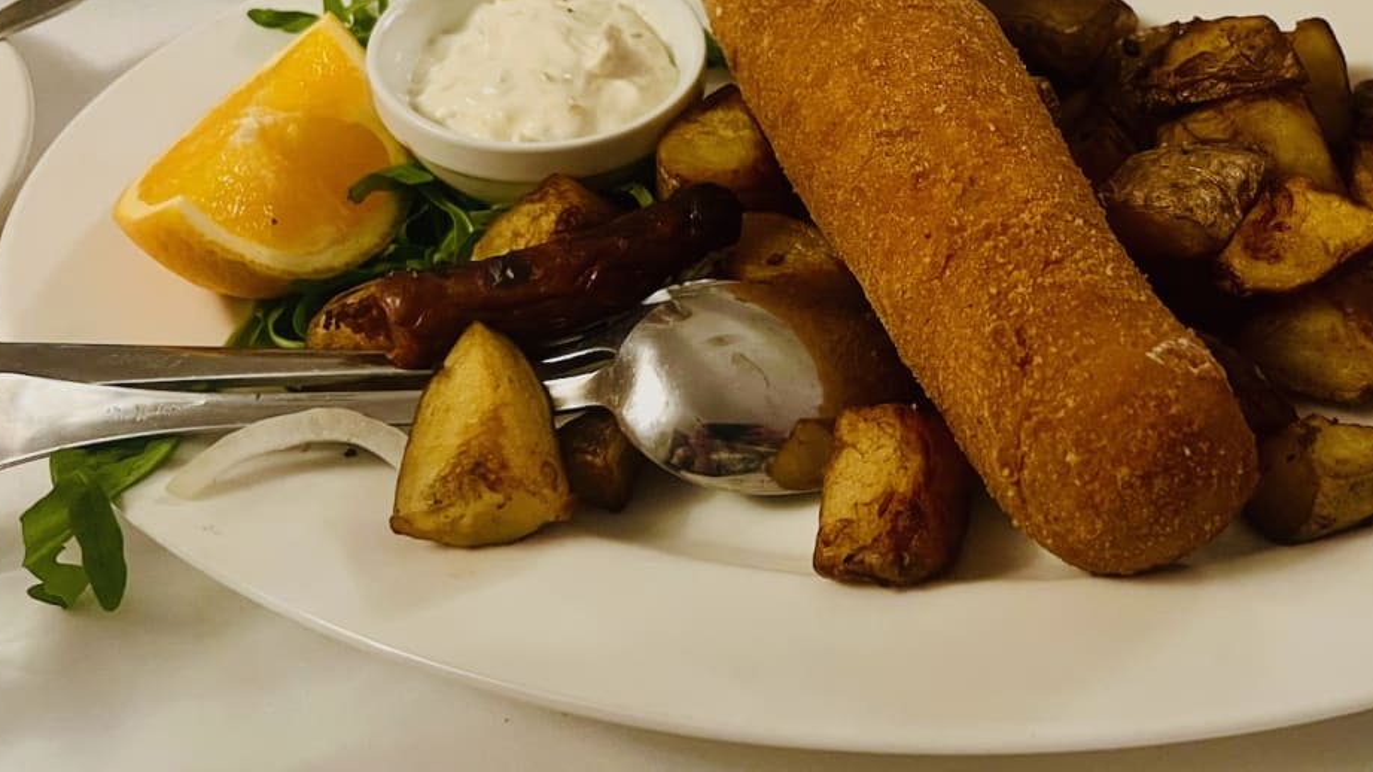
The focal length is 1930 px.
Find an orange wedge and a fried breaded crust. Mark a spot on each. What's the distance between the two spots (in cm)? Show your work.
Orange wedge: at (271, 176), depth ≈ 41.8 cm
Fried breaded crust: at (959, 207), depth ≈ 37.1 cm
Gap across the image ≈ 14.7 cm
Depth gap = 41.8 - 37.1 = 4.7 cm
Distance = √(gap across the image² + depth gap²) = √(14.7² + 4.7²) = 15.4 cm
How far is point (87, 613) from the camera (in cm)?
35.7
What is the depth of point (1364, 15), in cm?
48.2
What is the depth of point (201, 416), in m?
0.360
